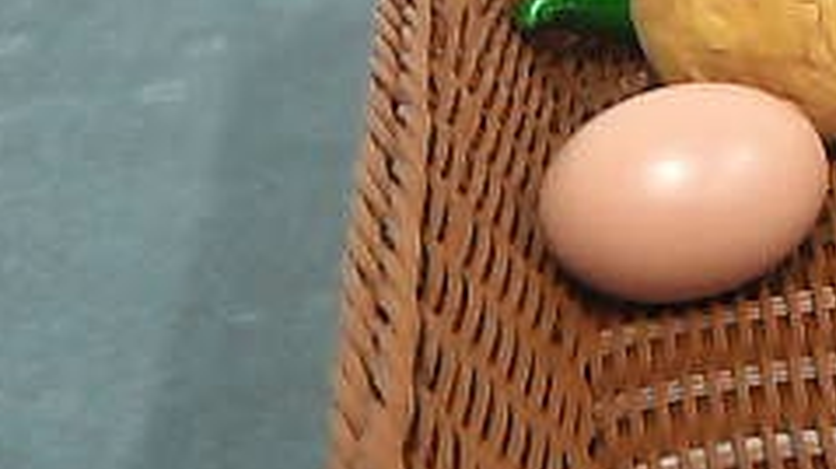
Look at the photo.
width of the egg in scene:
5.8 cm
